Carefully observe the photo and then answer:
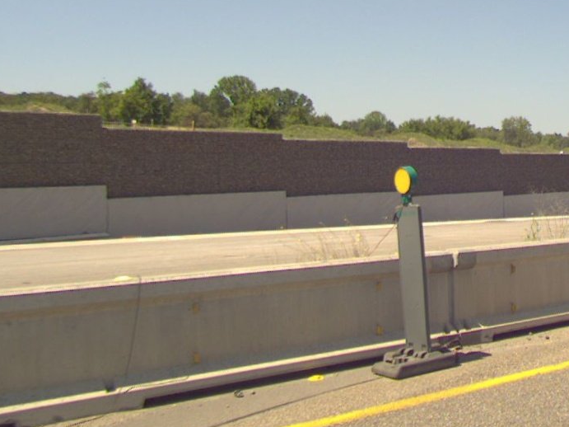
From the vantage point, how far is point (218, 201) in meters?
42.1

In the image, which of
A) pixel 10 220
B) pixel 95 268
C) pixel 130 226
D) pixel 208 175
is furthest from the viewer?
pixel 208 175

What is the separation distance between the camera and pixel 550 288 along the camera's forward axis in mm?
7519

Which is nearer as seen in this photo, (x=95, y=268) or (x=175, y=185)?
(x=95, y=268)

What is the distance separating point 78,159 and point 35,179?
6.51 feet

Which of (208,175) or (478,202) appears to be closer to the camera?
(208,175)

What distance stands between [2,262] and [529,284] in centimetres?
2132

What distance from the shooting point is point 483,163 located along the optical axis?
184 ft

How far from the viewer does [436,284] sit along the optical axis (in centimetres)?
682

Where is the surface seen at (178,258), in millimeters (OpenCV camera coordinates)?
(-3098, 1294, 26416)

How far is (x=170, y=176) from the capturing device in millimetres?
40708

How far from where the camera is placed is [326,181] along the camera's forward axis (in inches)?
1843

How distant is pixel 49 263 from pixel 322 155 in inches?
910

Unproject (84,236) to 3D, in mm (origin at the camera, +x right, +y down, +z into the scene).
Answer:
(-8251, 871, 37699)

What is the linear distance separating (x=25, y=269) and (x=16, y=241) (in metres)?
12.7

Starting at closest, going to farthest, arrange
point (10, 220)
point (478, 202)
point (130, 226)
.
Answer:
point (10, 220), point (130, 226), point (478, 202)

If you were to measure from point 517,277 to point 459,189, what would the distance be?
48102 millimetres

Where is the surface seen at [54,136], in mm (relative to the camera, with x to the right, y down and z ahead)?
(-9382, -3206, 37220)

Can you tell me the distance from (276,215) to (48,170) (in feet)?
39.0

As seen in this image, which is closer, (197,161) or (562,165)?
(197,161)

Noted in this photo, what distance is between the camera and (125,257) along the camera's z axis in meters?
26.9

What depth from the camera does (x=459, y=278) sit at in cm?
695

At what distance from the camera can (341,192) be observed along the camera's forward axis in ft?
156
